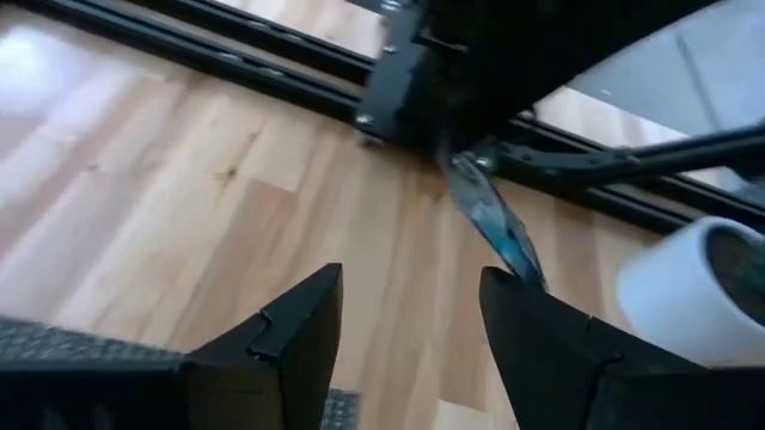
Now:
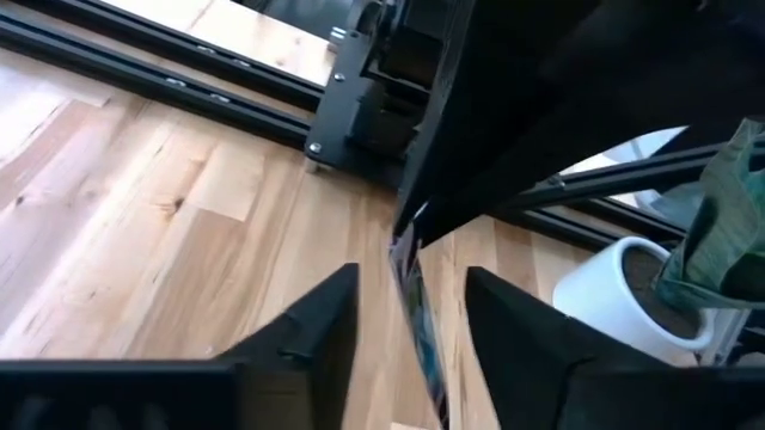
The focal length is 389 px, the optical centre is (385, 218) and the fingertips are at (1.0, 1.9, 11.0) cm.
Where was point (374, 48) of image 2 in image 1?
[426, 12]
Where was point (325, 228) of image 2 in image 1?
[375, 202]
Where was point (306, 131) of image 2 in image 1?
[356, 104]
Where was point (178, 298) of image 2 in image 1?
[231, 264]
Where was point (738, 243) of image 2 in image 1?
out of view
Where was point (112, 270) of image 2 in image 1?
[171, 235]
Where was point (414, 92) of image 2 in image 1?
[466, 58]
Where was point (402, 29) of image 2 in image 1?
out of view
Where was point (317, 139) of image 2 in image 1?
[367, 110]
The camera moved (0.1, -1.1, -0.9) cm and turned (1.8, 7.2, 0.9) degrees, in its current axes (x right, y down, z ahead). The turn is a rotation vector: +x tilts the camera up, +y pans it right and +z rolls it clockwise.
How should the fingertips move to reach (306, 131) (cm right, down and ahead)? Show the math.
Same point in image 1: (356, 104)
Lens distortion: small
Corrected for the turn = (356, 104) rotated by (-1.8, -7.2, -0.9) degrees = (305, 116)
Disparity in y = 116 - 131 = -15 px
Pixels from centre = 116 - 218 = -102 px
Depth = (focal length × move down - pixels from centre × move ahead) / disparity = (389 × (-1.1) - (-102) × (-0.9)) / (-15) = (-427.9 - 91.8) / (-15) = -519.7 / (-15) = 34.6 cm
Right of the camera = (x - centre x) × depth / focal length = (306 - 385) × 34.6 / 389 = -7.0 cm
Down from the camera = (y - centre y) × depth / focal length = (131 - 218) × 34.6 / 389 = -7.7 cm
From the fingertips = (right, down, depth) - fingertips = (-7.0, -7.7, 34.6) - (1.0, 1.9, 11.0) = (-8.0, -9.6, 23.6) cm
Is that point where the fingertips would close? no
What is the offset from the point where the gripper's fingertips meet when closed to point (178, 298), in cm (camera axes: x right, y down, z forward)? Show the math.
Same point in image 1: (231, 264)
Lens distortion: small
Corrected for the turn = (231, 264) rotated by (-1.8, -7.2, -0.9) degrees = (171, 283)
Disparity in y = 283 - 298 = -15 px
Pixels from centre = 283 - 218 = 65 px
Depth = (focal length × move down - pixels from centre × move ahead) / disparity = (389 × (-1.1) - 65 × (-0.9)) / (-15) = (-427.9 - (-58.5)) / (-15) = -369.4 / (-15) = 24.6 cm
Right of the camera ≈ -13.2 cm
Down from the camera ≈ 5.1 cm
From the fingertips = (right, down, depth) - fingertips = (-13.2, 5.1, 24.6) - (1.0, 1.9, 11.0) = (-14.2, 3.2, 13.6) cm
Is that point where the fingertips would close? no
